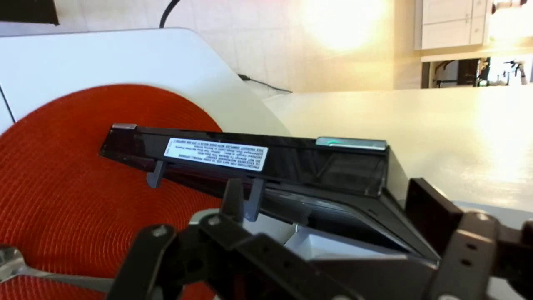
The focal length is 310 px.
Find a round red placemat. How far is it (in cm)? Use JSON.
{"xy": [80, 202], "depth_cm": 31.1}
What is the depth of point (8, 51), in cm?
25.5
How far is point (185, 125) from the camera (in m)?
0.405
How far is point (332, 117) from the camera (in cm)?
113.8
